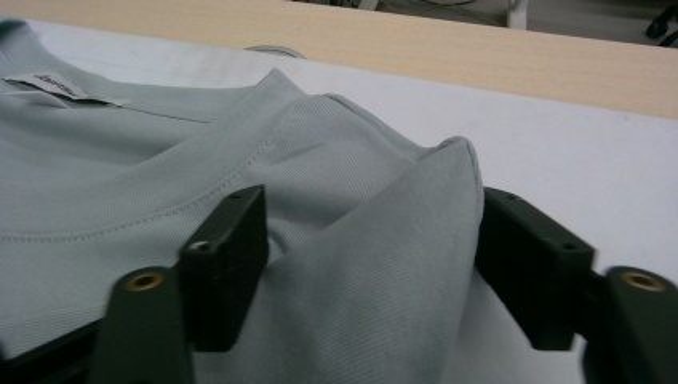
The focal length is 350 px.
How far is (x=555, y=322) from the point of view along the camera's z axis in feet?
0.213

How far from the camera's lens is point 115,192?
11.3 cm

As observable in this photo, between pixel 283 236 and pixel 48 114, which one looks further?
pixel 48 114

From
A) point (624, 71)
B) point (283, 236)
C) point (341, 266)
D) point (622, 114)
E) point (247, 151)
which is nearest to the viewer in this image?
point (341, 266)

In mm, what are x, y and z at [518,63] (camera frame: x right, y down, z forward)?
(98, -70, 188)

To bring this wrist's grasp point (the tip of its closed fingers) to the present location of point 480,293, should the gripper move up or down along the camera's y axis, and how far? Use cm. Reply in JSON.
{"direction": "down", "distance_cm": 1.9}

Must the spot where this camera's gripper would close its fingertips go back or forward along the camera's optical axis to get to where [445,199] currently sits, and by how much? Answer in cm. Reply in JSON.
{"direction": "back", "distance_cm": 4.3}

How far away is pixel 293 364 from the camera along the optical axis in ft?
0.221

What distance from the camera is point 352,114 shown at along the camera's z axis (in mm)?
126

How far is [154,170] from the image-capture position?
0.115 meters

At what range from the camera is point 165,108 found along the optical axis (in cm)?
14.0

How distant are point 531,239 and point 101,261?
0.115m

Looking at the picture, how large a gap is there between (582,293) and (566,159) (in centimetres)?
8.2

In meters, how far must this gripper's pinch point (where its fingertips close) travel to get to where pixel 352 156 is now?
0.019

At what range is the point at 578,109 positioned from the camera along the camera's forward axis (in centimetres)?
14.3

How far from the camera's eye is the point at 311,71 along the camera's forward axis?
16.0 cm

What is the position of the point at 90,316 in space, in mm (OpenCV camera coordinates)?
(-59, 30, 82)

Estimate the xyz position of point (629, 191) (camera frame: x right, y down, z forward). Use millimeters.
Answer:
(100, 0, 119)

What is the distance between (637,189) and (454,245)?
97 millimetres

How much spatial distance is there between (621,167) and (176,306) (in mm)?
149

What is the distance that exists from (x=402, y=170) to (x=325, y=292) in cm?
5.1

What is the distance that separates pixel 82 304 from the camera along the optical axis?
8.8 centimetres

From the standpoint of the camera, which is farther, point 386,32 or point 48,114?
point 386,32

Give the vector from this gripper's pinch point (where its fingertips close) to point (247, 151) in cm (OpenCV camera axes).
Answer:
(-4.0, -2.0, 0.4)

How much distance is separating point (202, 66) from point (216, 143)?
2.57 inches

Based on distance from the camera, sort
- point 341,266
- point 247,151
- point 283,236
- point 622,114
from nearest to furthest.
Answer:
point 341,266
point 283,236
point 247,151
point 622,114
